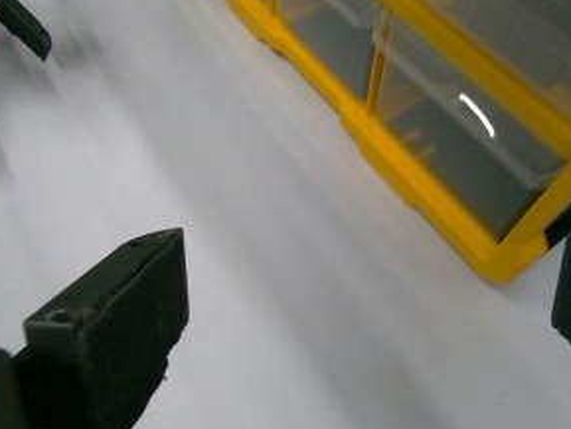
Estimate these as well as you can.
Query: farther from camera: the spot at (240, 406) or the spot at (325, 172)?
Result: spot at (325, 172)
Query: farther from camera: the spot at (338, 400) or the spot at (370, 66)?
Result: spot at (370, 66)
Query: farther from camera: the spot at (279, 426) or the spot at (255, 244)?
Result: spot at (255, 244)
Query: Is the spot at (78, 200) out past 10 cm from the camera? Answer yes or no.
Result: Yes.
Query: Could you work out the distance between the spot at (78, 200) and the spot at (279, 426) (centimetres)? Leave out the unit.
Result: 19.1
